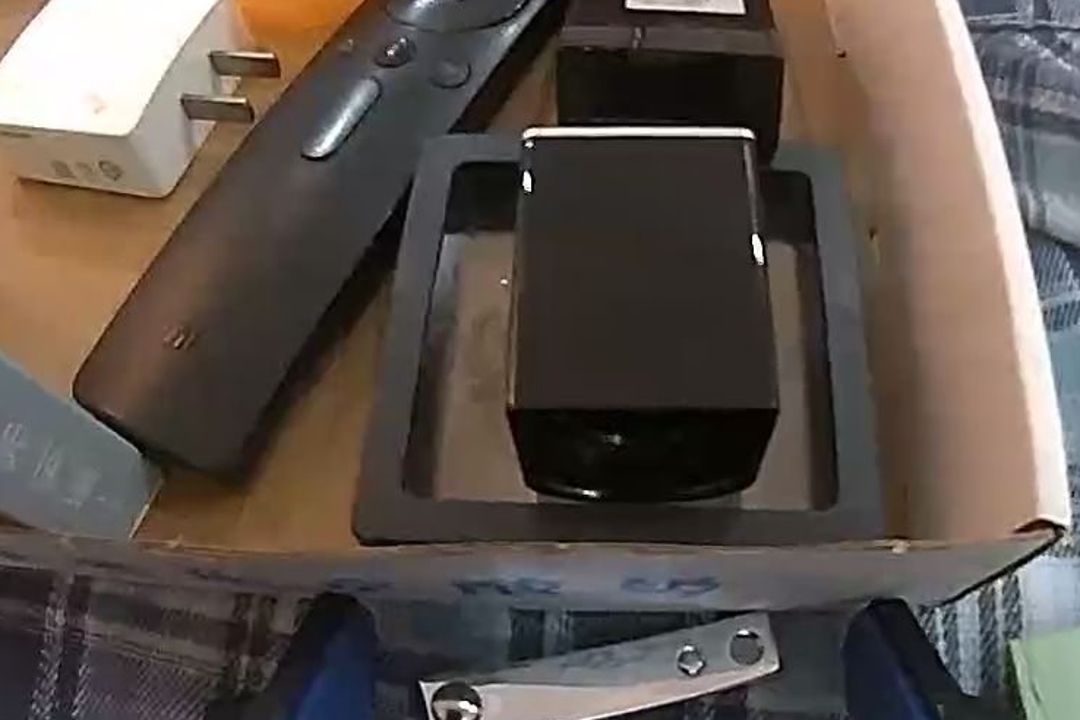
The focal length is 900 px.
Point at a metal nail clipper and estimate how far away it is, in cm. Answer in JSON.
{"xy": [600, 691], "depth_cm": 12.0}
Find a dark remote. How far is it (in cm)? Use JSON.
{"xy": [359, 150], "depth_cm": 14.8}
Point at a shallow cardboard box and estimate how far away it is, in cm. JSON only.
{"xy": [915, 106], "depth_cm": 13.6}
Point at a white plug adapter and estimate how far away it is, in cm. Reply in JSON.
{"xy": [103, 84], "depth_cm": 14.9}
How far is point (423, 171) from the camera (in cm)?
13.9
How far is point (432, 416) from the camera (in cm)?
12.4
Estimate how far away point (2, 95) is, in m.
0.149
